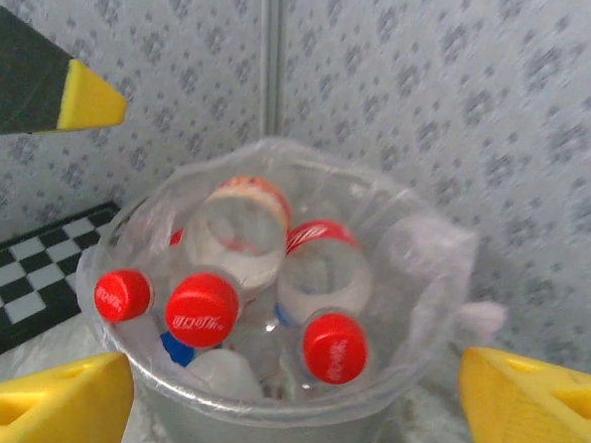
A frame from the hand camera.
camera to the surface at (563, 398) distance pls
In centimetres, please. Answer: It's roughly 7.0 cm from the lens.
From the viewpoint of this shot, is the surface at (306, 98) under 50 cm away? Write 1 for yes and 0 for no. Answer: 0
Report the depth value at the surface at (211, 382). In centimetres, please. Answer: Close to 25.6 cm.
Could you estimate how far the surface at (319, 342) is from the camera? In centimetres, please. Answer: About 18.0 cm.
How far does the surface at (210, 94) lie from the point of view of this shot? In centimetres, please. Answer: Roughly 76.4 cm.
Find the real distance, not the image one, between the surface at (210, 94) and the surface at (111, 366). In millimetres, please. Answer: Around 746 mm, point to point.
